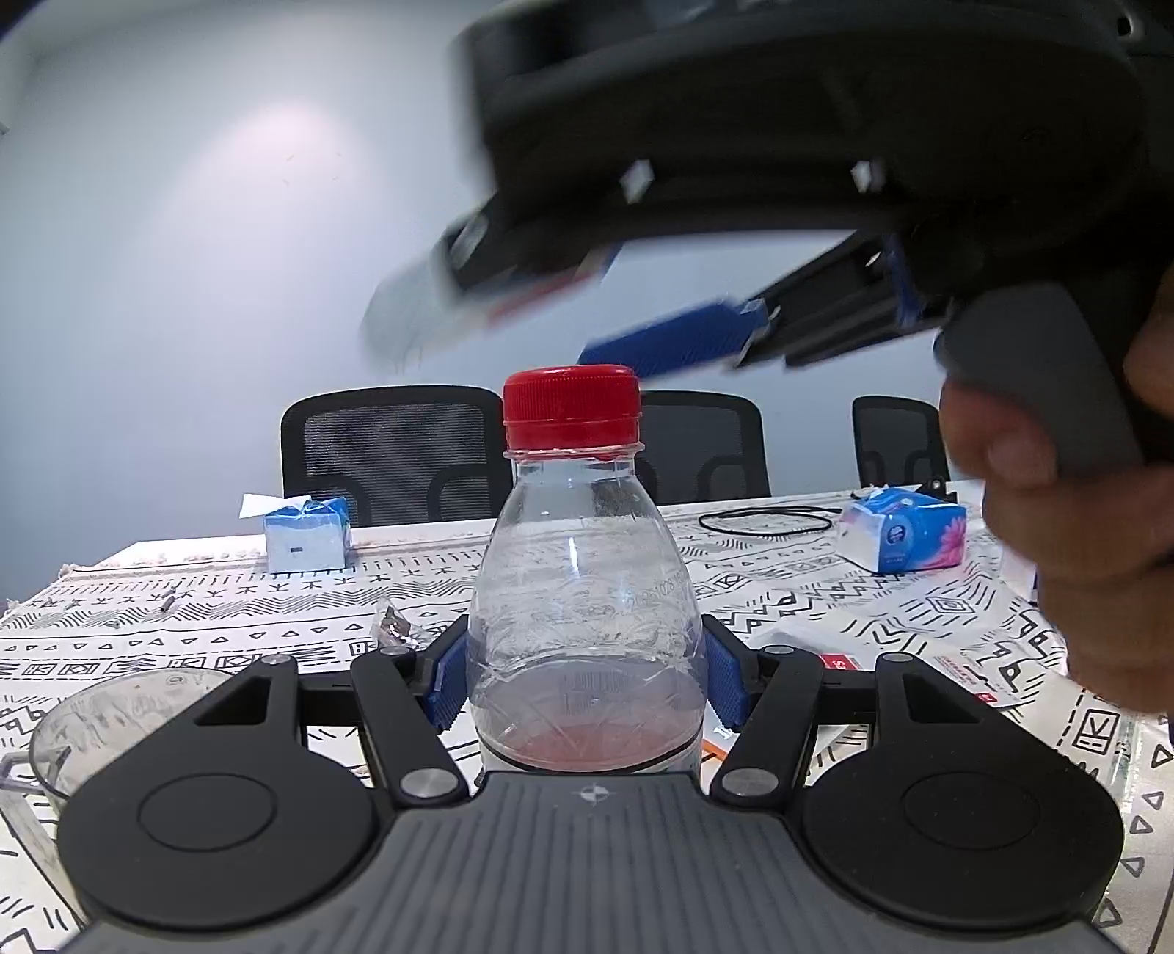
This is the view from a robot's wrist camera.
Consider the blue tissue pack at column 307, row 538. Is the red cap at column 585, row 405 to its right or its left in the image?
Right

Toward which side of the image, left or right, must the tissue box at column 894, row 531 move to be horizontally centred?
Left

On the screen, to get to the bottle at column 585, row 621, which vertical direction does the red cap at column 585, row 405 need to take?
Down

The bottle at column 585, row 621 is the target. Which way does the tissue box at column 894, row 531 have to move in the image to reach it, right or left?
Left

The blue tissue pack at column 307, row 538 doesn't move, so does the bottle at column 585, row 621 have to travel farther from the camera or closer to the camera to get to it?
Farther

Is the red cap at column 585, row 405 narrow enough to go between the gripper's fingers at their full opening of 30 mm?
Yes

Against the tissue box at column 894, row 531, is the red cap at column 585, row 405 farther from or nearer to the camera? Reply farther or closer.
Closer

